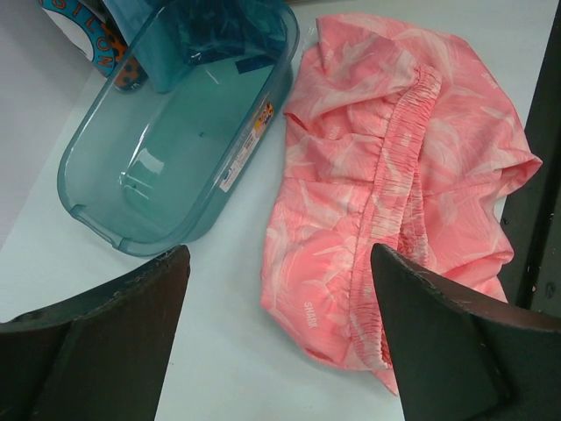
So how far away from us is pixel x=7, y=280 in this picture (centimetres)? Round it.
55 centimetres
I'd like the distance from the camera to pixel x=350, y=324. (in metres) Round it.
0.32 metres
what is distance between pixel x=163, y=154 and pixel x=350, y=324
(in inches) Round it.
15 inches
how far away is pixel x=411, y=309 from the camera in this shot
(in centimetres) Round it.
10 centimetres
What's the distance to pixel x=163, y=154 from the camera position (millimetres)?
519 millimetres
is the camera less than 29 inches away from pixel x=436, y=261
yes
